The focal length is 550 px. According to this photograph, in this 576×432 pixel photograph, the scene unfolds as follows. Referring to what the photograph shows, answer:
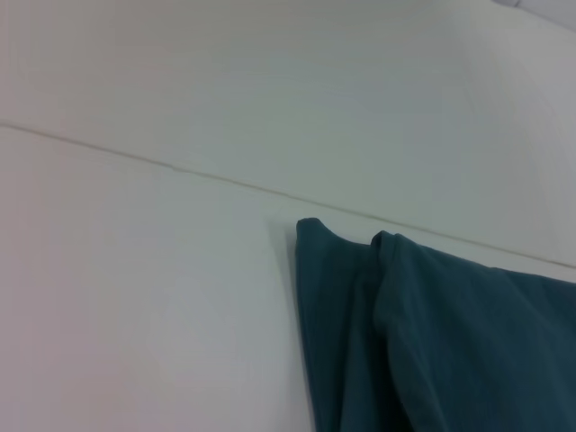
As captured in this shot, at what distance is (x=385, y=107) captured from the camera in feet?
1.493

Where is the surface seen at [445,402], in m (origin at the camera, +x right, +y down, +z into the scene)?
(0.076, 0.086, 0.259)

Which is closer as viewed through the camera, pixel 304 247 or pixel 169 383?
pixel 169 383

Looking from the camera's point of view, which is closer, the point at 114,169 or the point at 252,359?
the point at 252,359

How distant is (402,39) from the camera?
583 mm

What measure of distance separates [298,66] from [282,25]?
0.066 m

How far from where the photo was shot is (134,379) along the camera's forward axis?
213mm

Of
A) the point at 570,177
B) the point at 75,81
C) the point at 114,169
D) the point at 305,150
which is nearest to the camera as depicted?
the point at 114,169

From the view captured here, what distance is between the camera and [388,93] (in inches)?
18.74

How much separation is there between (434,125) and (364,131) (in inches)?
3.38

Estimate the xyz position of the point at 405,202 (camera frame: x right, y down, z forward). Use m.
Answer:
(0.082, -0.011, 0.368)

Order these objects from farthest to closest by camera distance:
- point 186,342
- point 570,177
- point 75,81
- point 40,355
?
point 570,177
point 75,81
point 186,342
point 40,355

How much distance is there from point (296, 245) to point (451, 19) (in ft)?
1.698

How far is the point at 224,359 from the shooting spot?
0.768 ft

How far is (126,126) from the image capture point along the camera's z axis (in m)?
0.316

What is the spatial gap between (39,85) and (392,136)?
0.250 metres

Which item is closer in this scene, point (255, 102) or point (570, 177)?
point (255, 102)

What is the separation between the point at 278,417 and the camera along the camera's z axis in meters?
0.225

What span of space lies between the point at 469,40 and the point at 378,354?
0.514m

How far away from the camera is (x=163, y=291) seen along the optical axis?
0.810ft

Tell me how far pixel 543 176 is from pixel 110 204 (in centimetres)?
36.9

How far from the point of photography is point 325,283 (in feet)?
0.929

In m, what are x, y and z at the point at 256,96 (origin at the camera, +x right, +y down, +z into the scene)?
(-0.018, -0.088, 0.392)
